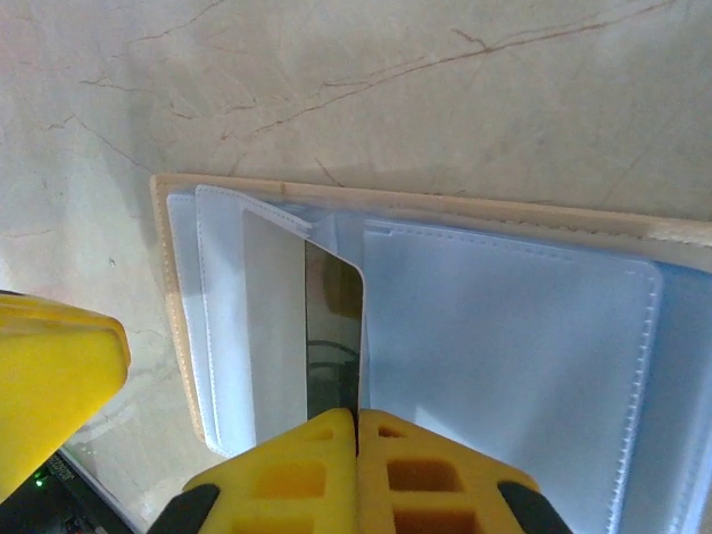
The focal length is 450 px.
(1) Give me the depth of the striped card seen at 333,334. Use m. Tell me briefly.
Solution: About 0.115 metres from the camera.
(2) Determine whether the spot at pixel 670,188 is positioned farther from the camera than the spot at pixel 339,232. (Y/N)
Solution: N.
(3) Not the pixel distance, the real one: how far is the spot at pixel 670,188 from the spot at pixel 590,68? Use m. Tell me briefly.
Solution: roughly 0.022 metres
(4) Please report the distance between the lens and the spot at pixel 272,268. Use m. Tell me briefly.
Solution: I'd estimate 0.124 metres.
(5) From where this photo was taken, how far away is the spot at pixel 301,27? Use m. Tell me briefly.
Solution: Estimated at 0.099 metres.
(6) Not the pixel distance, the real one: how far is the spot at pixel 301,27 from the striped card seen at 333,334? Use m. Tell me briefly.
Solution: They're about 0.073 metres apart.
